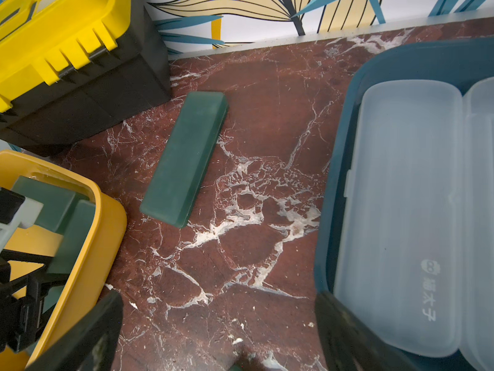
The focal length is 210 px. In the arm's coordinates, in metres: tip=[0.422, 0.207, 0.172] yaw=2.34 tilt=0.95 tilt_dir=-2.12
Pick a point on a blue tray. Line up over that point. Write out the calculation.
Blue tray: pixel (459, 62)
Going straight down, the gripper lands at: (264, 295)
Error right in the picture: about 0.195 m
Error up in the picture: about 0.173 m
Picture right, in the arm's axes = (cos(yaw), sin(yaw)) = (cos(2.34), sin(2.34)) = (-0.696, 0.718)
Picture up, in the arm's axes = (-sin(yaw), cos(yaw)) = (-0.718, -0.696)
Move = error right * picture right + error up * picture up = 0.195 * (-0.696, 0.718) + 0.173 * (-0.718, -0.696) = (-0.260, 0.020) m
Target = tip + move = (0.422, 0.207) + (-0.260, 0.020) = (0.162, 0.227) m
Length of the move = sqrt((-0.260)^2 + 0.020^2) = 0.261 m
Already lined up (within 0.02 m)? 0.261 >= 0.02, so no
